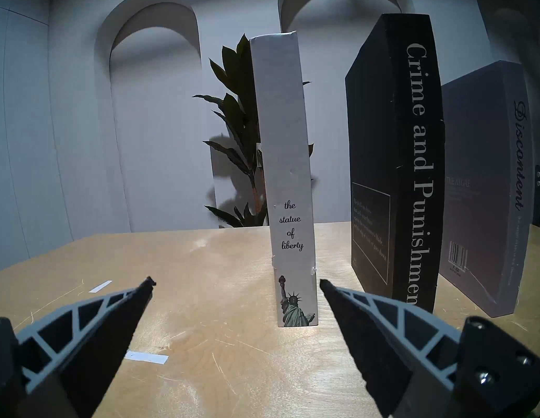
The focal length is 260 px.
Operator: How far away from the viewer does pixel (161, 1) sit? Tell me briefly.
Robot: I'd say 5.0 ft.
Operator: How far is pixel (373, 214) from me, looking through this camera? Tell me briefly.
Robot: Maybe 0.9 ft.
Operator: I want to know how far pixel (309, 11) is from the camera. Tell me briefly.
Robot: Pixel (309, 11) sits about 5.0 ft away.
Operator: Estimate the distance that separates pixel (426, 60) and pixel (362, 19). Tell me briefly.
Robot: The distance is about 5.8 ft.
